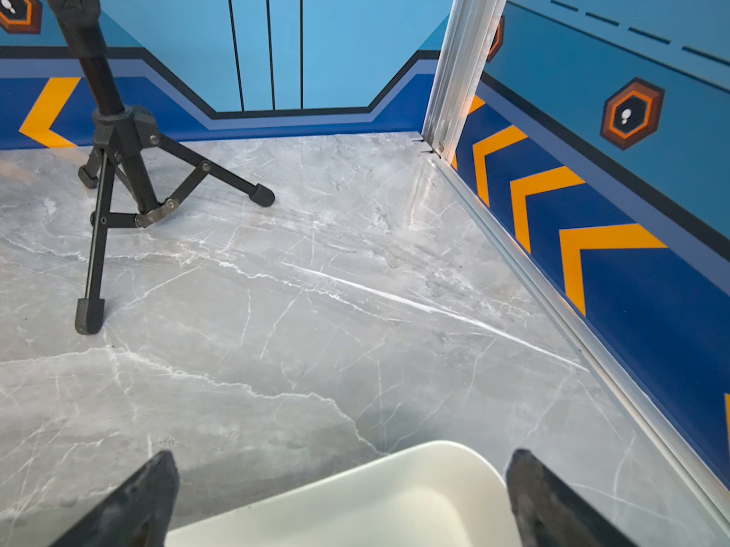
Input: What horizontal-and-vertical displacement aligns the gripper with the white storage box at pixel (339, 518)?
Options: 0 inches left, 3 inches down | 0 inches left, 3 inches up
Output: 0 inches left, 3 inches down
